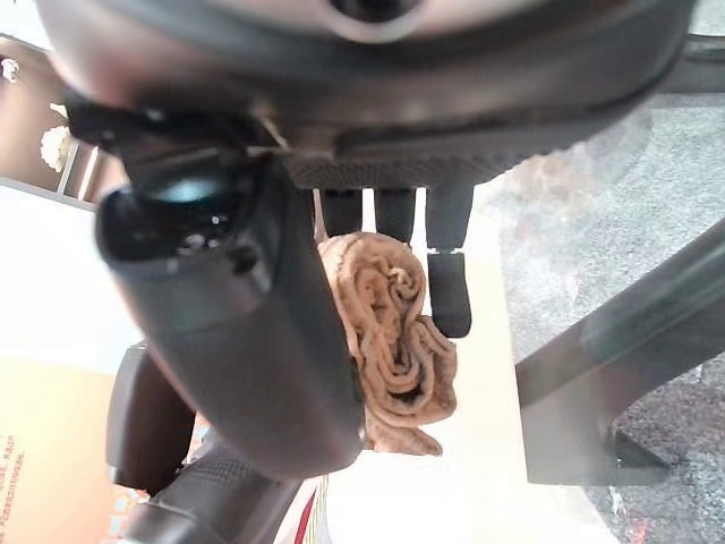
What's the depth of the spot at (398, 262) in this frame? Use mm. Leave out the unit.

116

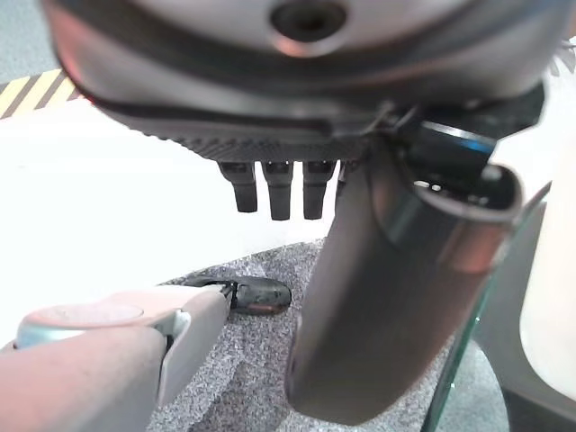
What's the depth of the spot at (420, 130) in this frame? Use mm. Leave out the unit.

55

